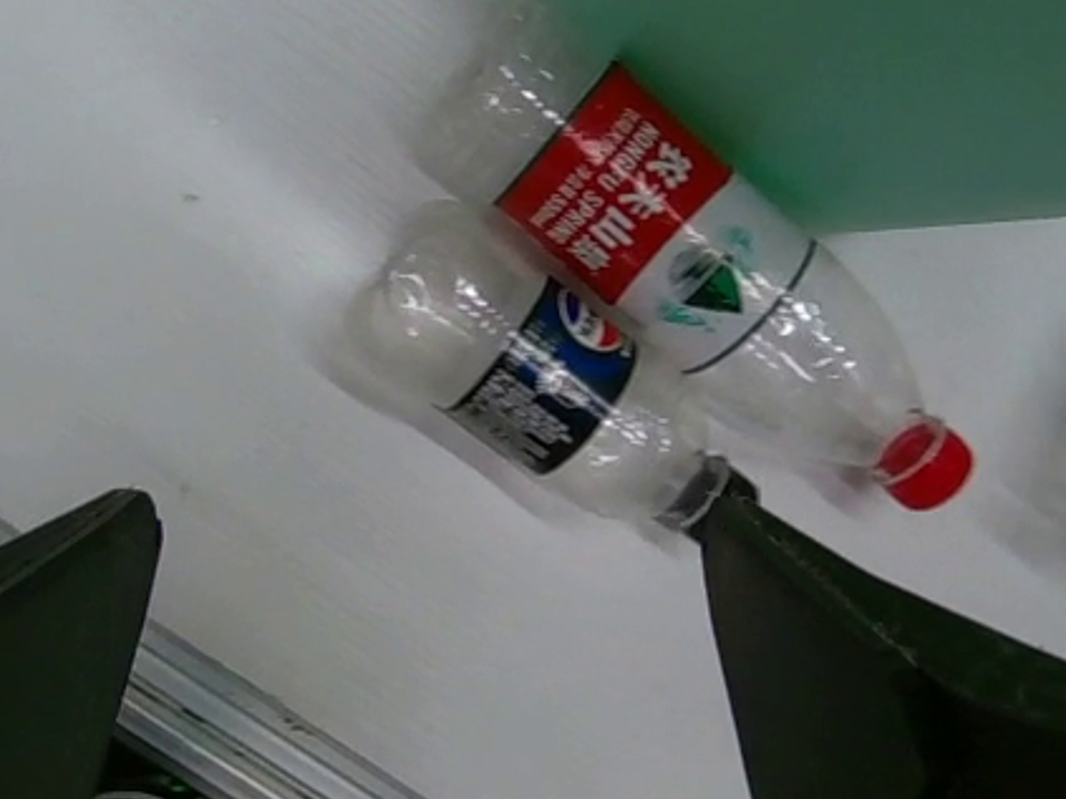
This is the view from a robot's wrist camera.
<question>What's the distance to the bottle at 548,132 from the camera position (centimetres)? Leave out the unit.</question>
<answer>31.0</answer>
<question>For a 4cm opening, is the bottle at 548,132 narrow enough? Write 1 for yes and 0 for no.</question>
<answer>0</answer>
